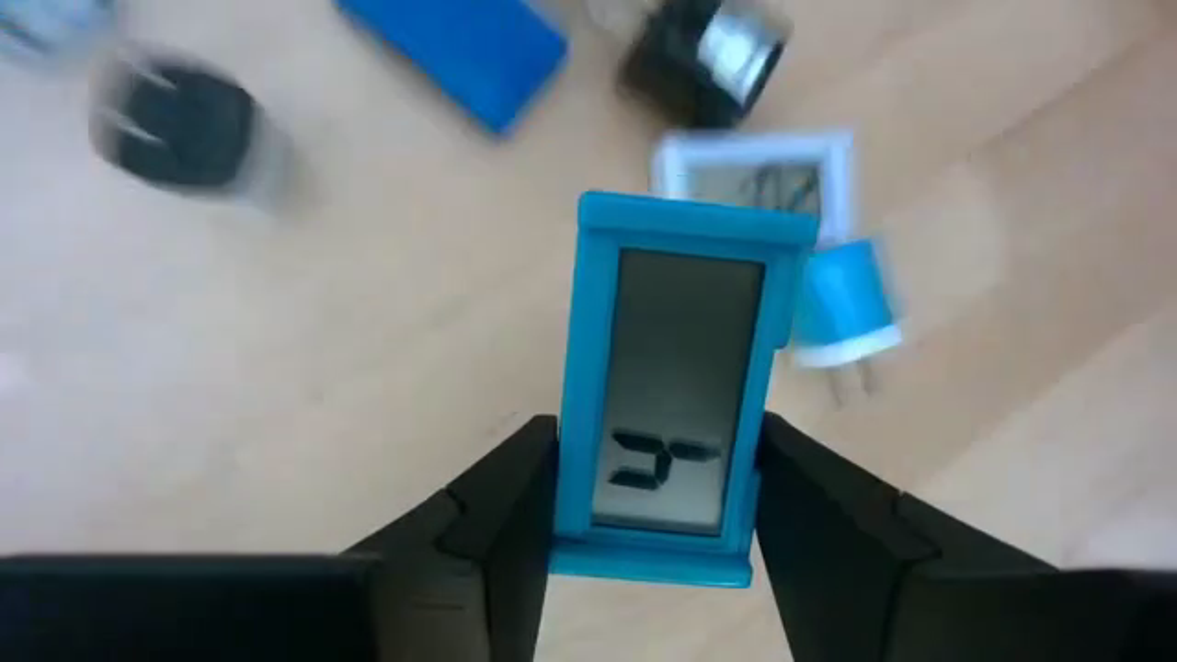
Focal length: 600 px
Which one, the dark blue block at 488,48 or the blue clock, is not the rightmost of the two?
the dark blue block

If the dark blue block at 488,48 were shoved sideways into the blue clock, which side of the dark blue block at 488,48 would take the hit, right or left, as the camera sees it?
right

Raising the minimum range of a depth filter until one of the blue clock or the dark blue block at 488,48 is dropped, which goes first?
the blue clock

